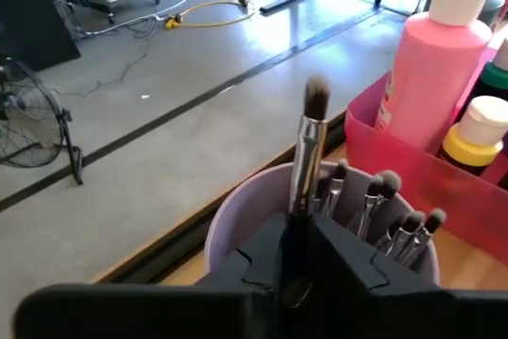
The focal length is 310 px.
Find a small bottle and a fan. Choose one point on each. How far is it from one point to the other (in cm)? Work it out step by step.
Small bottle: pixel (472, 144), depth ≈ 20.1 cm
Fan: pixel (16, 121), depth ≈ 134.5 cm
Offset across the image ≈ 127.5 cm
Depth offset = 134.5 − 20.1 = 114.4 cm
Straight-line distance = √(offset across the image² + depth offset²) = √(127.5² + 114.4²) = 171.3 cm
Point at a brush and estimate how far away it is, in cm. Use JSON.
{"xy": [336, 185], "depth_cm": 11.6}
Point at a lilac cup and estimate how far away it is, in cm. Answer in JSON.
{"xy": [259, 199], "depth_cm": 12.4}
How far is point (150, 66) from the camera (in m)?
2.045
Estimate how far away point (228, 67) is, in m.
2.008
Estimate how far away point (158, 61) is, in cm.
208.9
